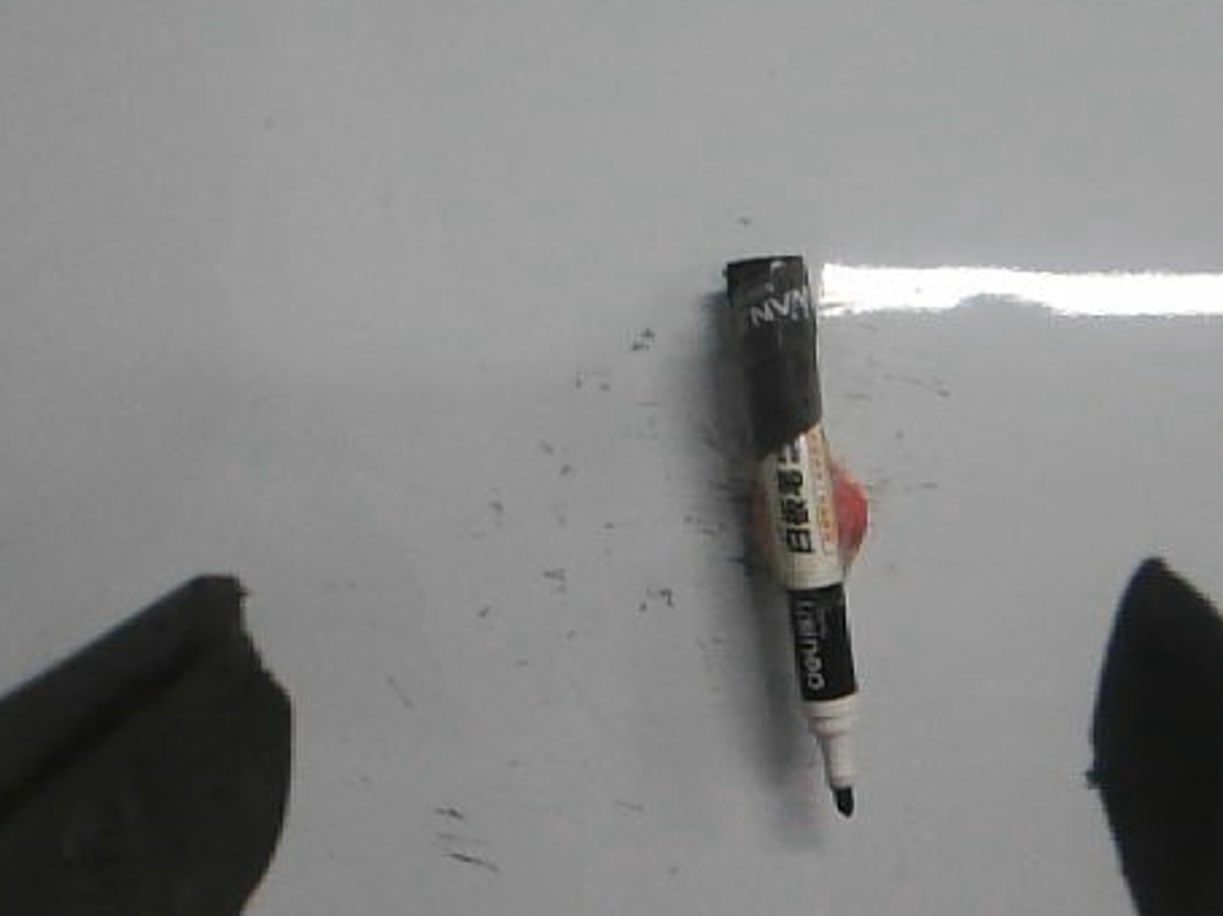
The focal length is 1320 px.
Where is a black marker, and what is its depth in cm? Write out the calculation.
Location: (769, 289)
Opposite edges: (764, 259), (853, 807)
Span in the image = √((853 − 764)² + (807 − 259)²) = 555 px
True span ≈ 13.7 cm
Depth = focal length × true span ÷ span in the image = 1320 × 13.7 ÷ 555 = 32.6 cm
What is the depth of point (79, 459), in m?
0.35
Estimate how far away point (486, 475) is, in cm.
34.9
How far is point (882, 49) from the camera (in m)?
0.34
